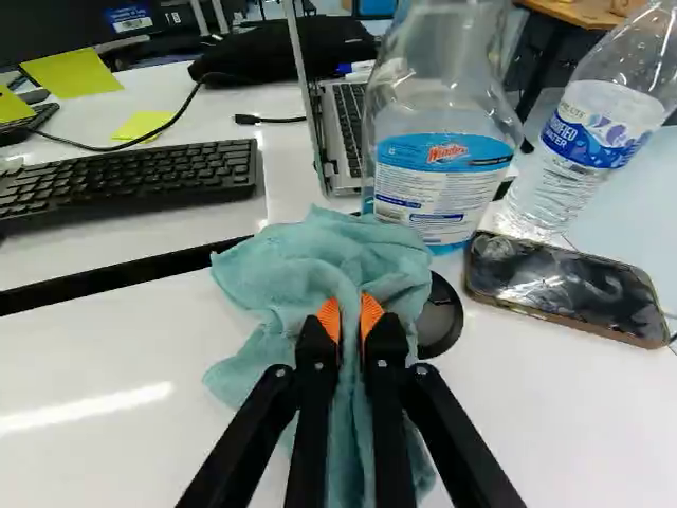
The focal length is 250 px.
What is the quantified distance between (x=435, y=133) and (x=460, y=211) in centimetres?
6.9

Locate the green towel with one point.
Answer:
[280, 270]

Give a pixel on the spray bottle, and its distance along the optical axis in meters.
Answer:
(444, 175), 0.176 meters

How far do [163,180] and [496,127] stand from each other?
0.32m

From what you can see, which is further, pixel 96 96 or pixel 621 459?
pixel 96 96

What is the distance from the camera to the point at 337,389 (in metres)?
0.12

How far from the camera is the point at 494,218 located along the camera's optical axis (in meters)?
0.27

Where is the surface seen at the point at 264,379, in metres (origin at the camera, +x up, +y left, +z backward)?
(-0.055, 0.039, -0.120)

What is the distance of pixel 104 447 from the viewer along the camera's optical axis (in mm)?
163

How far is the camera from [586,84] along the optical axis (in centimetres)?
16.4

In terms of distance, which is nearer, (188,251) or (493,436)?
(493,436)

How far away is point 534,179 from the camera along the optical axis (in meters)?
0.22

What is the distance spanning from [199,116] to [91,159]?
0.573 feet

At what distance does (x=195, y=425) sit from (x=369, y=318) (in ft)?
0.48

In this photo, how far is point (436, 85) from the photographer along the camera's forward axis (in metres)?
0.15

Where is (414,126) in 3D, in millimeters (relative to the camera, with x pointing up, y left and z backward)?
(87, -42, -159)

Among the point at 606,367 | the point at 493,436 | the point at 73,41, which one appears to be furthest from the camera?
the point at 73,41

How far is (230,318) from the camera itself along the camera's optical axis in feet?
0.72

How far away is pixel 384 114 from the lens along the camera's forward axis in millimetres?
166

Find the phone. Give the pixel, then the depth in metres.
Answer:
(561, 288), 0.219 metres
